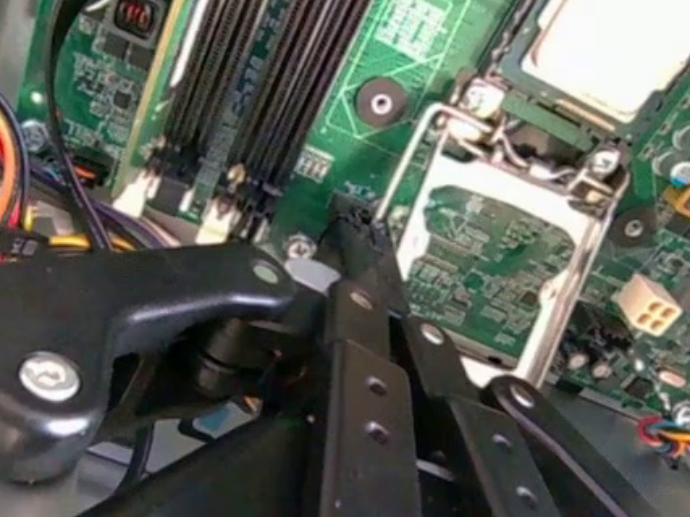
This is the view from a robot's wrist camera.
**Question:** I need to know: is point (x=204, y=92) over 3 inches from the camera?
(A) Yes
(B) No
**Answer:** (A)

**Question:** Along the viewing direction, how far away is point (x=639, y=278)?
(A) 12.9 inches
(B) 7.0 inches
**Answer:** (B)

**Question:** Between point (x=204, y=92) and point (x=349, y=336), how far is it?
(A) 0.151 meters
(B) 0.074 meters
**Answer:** (B)

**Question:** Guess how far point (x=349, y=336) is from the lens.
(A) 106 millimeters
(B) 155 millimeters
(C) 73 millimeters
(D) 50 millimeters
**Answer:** (A)

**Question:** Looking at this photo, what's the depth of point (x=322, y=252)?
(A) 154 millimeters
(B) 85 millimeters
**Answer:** (A)

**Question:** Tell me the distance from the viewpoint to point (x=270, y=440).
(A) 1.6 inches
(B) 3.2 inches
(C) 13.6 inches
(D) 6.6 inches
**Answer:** (B)

